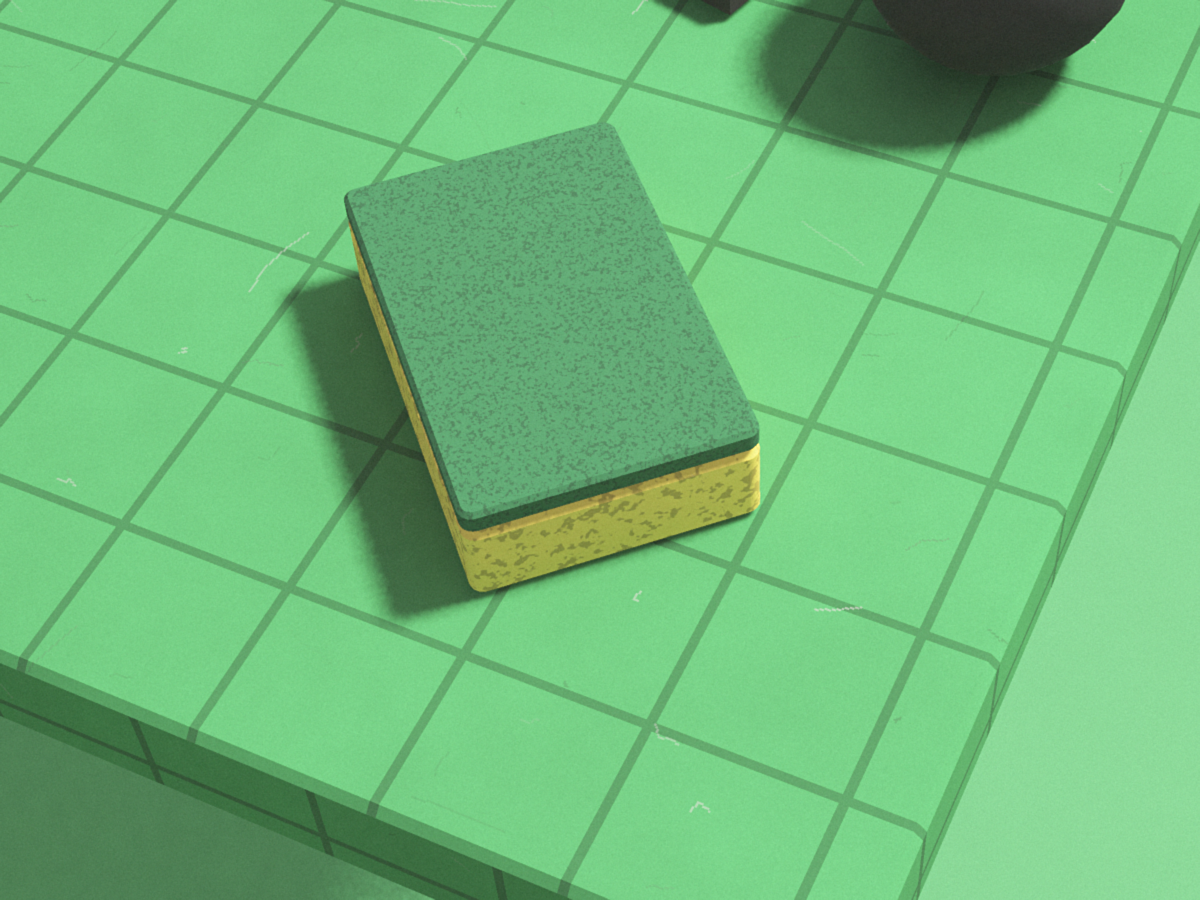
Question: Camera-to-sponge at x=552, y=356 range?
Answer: Somewhere near 17.8 inches.

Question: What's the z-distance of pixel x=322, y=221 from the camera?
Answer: Roughly 20.4 inches from the viewpoint.

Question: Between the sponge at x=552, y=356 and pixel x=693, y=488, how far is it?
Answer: About 1.6 inches apart.

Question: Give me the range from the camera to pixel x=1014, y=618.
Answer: About 17.4 inches.

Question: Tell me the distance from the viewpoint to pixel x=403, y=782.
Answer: Close to 16.7 inches.

